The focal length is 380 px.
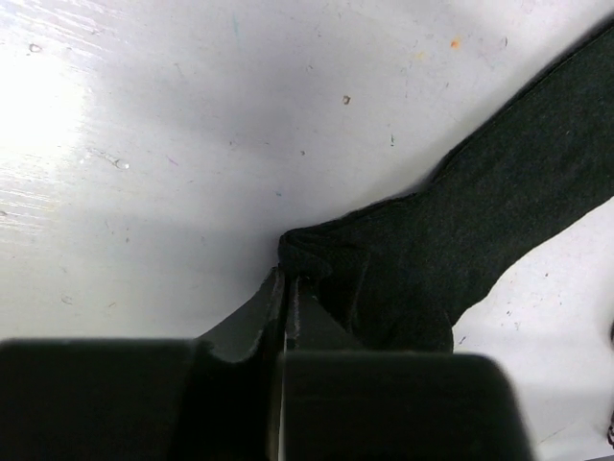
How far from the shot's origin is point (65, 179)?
0.361 ft

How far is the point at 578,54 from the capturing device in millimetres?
145

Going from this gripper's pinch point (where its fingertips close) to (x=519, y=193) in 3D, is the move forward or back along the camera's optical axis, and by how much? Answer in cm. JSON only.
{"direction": "forward", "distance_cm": 2.3}

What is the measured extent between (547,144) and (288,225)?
4.72 inches

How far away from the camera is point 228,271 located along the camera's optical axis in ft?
0.478

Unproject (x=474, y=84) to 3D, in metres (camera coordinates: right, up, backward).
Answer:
(0.063, 0.056, -0.139)

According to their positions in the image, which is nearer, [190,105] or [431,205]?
[190,105]

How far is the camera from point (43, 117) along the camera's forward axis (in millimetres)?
101

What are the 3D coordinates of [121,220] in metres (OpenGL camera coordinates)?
(-0.060, 0.004, -0.122)

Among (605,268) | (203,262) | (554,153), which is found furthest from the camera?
(605,268)

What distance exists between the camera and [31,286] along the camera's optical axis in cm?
12.3

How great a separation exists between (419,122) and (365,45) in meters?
0.037

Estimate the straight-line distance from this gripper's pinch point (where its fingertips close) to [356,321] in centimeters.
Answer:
4.5

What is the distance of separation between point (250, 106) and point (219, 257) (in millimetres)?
57

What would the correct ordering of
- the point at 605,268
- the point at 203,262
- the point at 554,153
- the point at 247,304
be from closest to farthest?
the point at 247,304, the point at 203,262, the point at 554,153, the point at 605,268

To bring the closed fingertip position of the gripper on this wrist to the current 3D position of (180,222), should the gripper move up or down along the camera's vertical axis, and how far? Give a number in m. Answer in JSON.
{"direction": "up", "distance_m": 0.021}

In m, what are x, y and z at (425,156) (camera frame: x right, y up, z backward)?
(0.047, 0.030, -0.148)

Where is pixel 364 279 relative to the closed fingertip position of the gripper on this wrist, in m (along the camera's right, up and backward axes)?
(0.031, -0.002, -0.015)

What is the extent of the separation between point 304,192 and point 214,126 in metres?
0.040

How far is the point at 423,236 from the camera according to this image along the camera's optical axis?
166mm

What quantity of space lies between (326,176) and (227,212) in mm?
38

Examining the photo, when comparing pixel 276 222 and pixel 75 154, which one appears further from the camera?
pixel 276 222

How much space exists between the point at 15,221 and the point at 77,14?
0.204 ft

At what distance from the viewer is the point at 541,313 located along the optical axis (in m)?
0.244

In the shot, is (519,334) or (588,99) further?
(519,334)

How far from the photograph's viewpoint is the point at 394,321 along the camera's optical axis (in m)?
0.183

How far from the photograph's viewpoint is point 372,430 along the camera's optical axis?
30 millimetres
